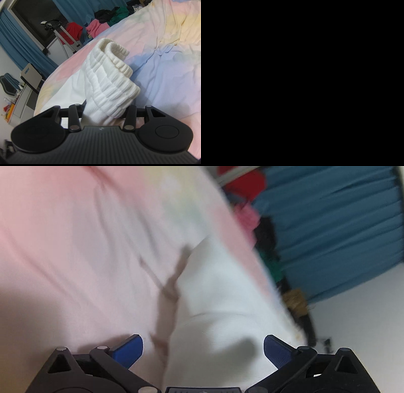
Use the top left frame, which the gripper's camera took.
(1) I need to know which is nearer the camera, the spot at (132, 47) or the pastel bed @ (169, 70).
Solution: The pastel bed @ (169, 70)
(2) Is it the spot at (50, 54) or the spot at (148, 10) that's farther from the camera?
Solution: The spot at (50, 54)
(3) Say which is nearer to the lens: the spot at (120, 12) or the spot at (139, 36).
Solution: The spot at (139, 36)
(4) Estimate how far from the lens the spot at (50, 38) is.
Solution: 155.1 cm
